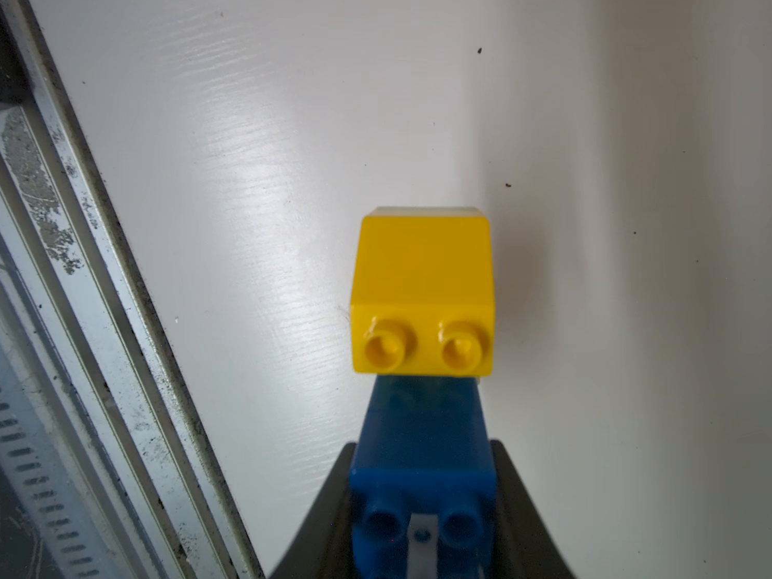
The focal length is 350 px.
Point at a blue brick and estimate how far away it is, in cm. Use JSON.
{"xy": [422, 460], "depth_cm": 7.4}
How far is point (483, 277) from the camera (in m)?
0.086
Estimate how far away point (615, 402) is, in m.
0.244
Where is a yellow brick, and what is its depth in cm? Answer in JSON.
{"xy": [422, 283], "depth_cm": 8.5}
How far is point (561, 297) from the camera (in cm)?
22.4
